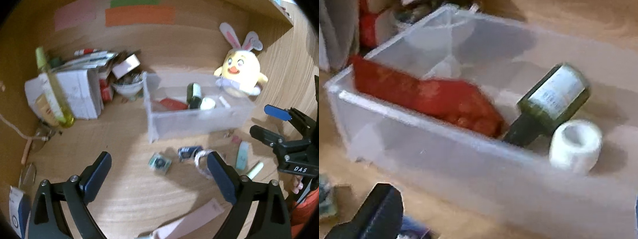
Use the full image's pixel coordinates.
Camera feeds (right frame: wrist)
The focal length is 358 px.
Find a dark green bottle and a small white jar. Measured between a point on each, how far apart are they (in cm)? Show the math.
Dark green bottle: at (552, 99), depth ≈ 28.6 cm
Small white jar: at (575, 145), depth ≈ 28.6 cm
Gap in the image plane ≈ 4.2 cm
Depth gap = 28.6 − 28.6 = 0.0 cm
Distance = √(gap in the image plane² + depth gap²) = √(4.2² + 0.0²) = 4.2 cm
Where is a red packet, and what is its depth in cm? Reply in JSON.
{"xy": [430, 95], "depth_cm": 27.0}
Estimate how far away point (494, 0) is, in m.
0.439
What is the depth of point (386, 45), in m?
0.283
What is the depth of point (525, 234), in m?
0.234
